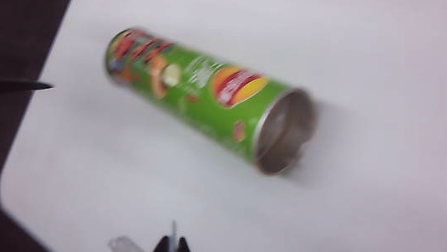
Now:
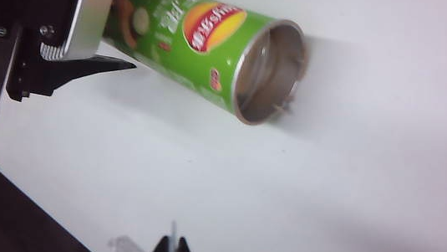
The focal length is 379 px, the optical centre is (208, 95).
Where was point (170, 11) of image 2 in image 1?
[199, 69]
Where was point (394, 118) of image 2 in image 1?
[394, 177]
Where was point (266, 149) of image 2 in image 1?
[277, 199]
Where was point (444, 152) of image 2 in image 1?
[437, 209]
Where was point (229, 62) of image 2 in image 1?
[253, 117]
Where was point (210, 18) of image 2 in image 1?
[237, 79]
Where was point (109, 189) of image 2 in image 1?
[120, 232]
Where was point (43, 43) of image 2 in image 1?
moved
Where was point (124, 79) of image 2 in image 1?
[144, 127]
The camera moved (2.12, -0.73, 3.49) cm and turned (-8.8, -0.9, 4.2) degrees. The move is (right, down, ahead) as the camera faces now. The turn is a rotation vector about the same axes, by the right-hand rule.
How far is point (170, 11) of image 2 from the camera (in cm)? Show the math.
In image 1: (199, 69)
Lens distortion: small
Corrected for the turn = (199, 69) rotated by (8.8, 0.9, -4.2) degrees = (201, 10)
Disparity in x = 201 - 170 = 31 px
Pixels from centre = 201 - 208 = -7 px
Depth = (focal length × move right - pixels from centre × move ahead) / disparity = (379 × 2.12 - (-7) × 3.49) / 31 = (803.48 - (-24.43)) / 31 = 827.91 / 31 = 26.7 cm
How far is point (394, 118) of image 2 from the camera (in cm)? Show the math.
In image 1: (394, 177)
Lens distortion: small
Corrected for the turn = (394, 177) rotated by (8.8, 0.9, -4.2) degrees = (401, 104)
Disparity in y = 104 - 118 = -14 px
Pixels from centre = 104 - 95 = 9 px
Depth = (focal length × move down - pixels from centre × move ahead) / disparity = (379 × (-0.73) - 9 × 3.49) / (-14) = (-276.67 - 31.41) / (-14) = -308.08 / (-14) = 22.0 cm
